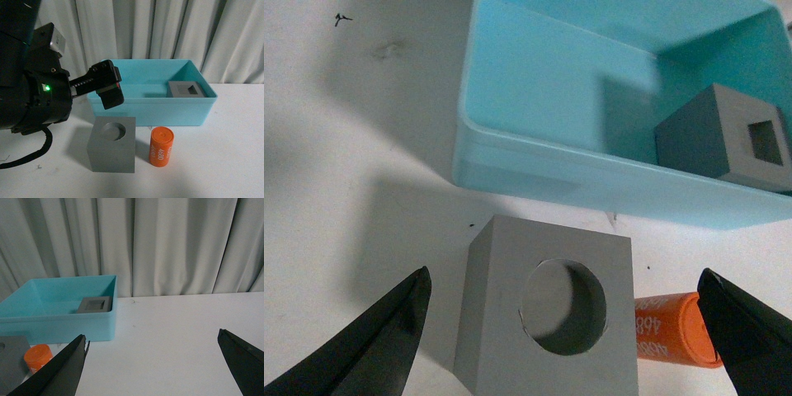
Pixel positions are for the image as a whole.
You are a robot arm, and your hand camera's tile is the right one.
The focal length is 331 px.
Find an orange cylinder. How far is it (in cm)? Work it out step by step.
Pixel: (674, 331)
Edge pixels: (674, 293), (680, 364)
Size in pixels = √((680 - 674)² + (364 - 293)²) = 71 px
Physical size ≈ 4.3 cm
Depth = focal length × physical size / size in pixels = 331 × 4.3 / 71 = 20.0 cm
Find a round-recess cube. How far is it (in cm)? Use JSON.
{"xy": [550, 318], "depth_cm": 18.1}
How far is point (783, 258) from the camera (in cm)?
37.1
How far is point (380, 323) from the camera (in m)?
0.075
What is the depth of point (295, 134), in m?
0.236
